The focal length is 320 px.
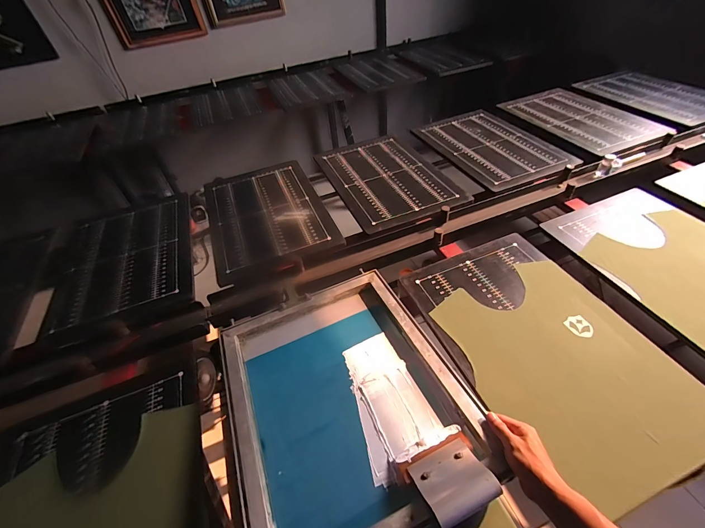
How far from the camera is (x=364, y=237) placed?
39.46 inches

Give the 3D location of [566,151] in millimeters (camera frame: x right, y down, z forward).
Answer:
(804, -424, 1215)

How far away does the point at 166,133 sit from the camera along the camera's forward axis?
1.634 m

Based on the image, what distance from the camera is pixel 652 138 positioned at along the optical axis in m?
1.175

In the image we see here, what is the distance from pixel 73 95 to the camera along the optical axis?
1784mm

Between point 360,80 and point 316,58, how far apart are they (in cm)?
45.1

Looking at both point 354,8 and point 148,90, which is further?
point 354,8

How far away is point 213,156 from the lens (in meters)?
2.135

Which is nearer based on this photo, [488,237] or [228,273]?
[228,273]

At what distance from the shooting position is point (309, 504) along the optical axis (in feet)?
1.663

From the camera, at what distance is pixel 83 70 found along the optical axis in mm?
1742

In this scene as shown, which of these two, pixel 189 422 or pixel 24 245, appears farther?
pixel 24 245

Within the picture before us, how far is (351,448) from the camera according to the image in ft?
1.841

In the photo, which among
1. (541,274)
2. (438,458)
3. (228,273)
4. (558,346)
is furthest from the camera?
(228,273)

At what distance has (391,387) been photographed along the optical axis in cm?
62.8

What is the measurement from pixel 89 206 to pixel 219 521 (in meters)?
1.969

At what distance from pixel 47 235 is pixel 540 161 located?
5.791 feet

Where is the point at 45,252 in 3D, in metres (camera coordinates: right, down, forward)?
(-1.016, -0.038, 1.065)

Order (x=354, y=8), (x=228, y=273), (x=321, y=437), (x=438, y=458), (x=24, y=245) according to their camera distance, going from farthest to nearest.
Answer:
(x=354, y=8) → (x=24, y=245) → (x=228, y=273) → (x=321, y=437) → (x=438, y=458)

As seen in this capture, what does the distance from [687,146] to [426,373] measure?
4.664 ft

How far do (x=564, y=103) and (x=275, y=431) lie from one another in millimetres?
1788

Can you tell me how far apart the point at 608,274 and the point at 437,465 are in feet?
2.227

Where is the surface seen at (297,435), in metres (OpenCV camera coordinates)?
(-0.100, 0.313, 0.586)
